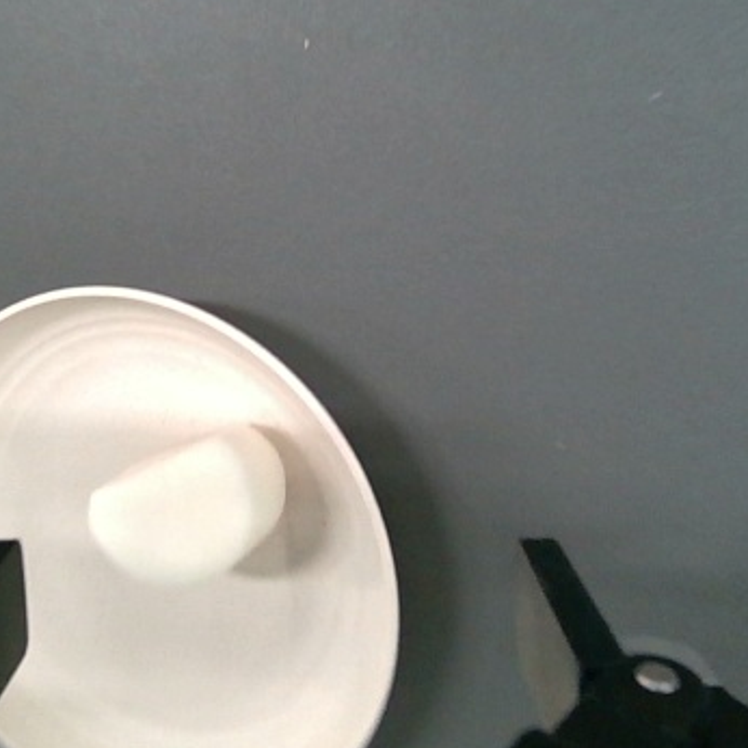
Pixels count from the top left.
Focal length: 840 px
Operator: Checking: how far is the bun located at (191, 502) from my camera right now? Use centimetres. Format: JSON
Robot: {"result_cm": 27.3}
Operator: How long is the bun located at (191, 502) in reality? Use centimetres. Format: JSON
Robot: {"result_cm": 6.5}
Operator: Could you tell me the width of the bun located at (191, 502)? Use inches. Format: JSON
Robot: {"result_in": 1.7}
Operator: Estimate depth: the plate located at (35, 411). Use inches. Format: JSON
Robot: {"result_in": 12.3}
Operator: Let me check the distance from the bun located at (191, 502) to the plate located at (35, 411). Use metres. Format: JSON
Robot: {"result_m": 0.079}
